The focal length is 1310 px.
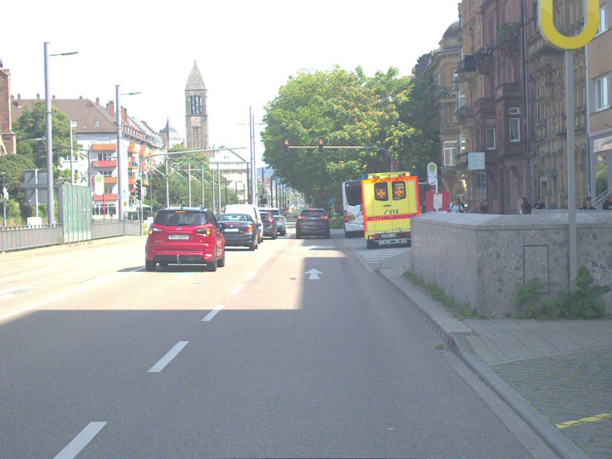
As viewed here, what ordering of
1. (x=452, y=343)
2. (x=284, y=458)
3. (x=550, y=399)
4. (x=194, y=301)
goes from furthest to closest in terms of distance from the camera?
(x=194, y=301), (x=452, y=343), (x=550, y=399), (x=284, y=458)

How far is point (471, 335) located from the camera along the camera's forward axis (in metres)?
14.7

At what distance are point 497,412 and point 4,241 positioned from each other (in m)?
37.7

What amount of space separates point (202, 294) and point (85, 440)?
15223 mm

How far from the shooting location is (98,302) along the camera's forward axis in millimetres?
21733

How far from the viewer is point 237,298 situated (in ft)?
75.4

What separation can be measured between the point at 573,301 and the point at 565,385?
18.4 ft

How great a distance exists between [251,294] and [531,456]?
15.8 meters

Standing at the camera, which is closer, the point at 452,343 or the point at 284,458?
the point at 284,458

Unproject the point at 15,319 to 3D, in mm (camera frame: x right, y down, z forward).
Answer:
(-4092, 1257, 18504)

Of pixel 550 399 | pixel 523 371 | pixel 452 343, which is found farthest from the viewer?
pixel 452 343

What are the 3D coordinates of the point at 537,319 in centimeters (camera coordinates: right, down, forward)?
(295, 114, 1670)

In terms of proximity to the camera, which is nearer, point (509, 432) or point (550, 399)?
point (509, 432)

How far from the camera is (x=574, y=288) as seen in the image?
1688cm

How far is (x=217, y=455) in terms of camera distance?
8170 mm

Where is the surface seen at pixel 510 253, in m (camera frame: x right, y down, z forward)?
(2.64, 0.31, 16.91)

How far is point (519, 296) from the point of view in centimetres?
1689

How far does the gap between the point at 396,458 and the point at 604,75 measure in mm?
55460

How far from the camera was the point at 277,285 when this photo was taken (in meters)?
26.6

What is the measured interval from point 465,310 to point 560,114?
57.2m

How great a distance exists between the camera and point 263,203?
59.8m

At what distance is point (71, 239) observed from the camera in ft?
188
